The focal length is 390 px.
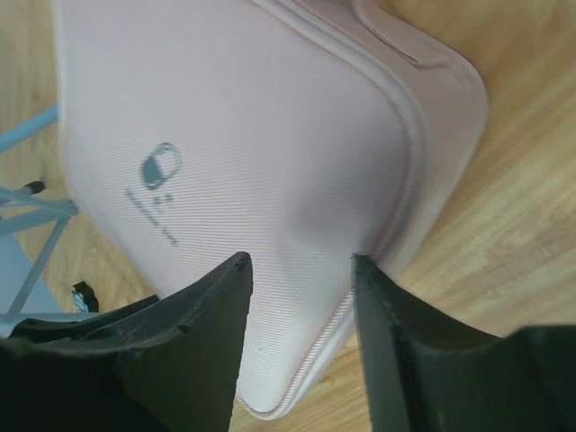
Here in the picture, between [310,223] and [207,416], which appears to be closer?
[207,416]

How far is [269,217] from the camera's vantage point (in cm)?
17.3

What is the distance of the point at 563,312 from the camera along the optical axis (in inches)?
7.68

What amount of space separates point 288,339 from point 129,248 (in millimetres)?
147

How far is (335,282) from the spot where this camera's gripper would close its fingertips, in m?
0.02

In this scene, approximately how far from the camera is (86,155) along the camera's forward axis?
0.27 metres

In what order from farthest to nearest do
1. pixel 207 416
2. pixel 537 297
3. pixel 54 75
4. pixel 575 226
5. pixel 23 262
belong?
pixel 23 262 → pixel 54 75 → pixel 537 297 → pixel 575 226 → pixel 207 416

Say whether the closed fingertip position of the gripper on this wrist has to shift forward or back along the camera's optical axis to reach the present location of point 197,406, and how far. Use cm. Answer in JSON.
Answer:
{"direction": "back", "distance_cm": 6.6}

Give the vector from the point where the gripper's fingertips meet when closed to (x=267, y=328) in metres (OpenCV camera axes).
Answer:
(-0.016, 0.039, 0.047)

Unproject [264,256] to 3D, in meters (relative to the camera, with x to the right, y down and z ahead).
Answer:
(-0.011, 0.019, 0.182)

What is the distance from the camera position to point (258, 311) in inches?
7.73

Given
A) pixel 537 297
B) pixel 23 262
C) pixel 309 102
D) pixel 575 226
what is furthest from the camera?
pixel 23 262

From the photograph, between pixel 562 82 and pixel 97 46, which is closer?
pixel 562 82

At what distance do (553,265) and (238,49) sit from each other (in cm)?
18.8

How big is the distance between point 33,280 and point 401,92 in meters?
0.50

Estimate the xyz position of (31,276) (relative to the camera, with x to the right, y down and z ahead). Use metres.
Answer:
(-0.303, 0.072, 0.480)

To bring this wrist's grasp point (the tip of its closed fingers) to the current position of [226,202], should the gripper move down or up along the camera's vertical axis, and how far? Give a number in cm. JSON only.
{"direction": "up", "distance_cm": 2.4}

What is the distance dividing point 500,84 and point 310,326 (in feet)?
0.49

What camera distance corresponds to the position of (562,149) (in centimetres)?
17.2

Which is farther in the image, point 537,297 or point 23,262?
point 23,262

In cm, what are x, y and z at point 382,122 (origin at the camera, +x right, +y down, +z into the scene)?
(3.2, -3.2, 12.8)

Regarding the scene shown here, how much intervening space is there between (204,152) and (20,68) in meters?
0.52

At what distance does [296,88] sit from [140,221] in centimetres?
14.8

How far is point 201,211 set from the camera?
0.20 m

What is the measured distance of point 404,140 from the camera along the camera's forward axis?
12.6 centimetres

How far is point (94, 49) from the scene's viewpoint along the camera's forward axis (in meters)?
0.22

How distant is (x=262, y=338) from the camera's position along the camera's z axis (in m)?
0.20
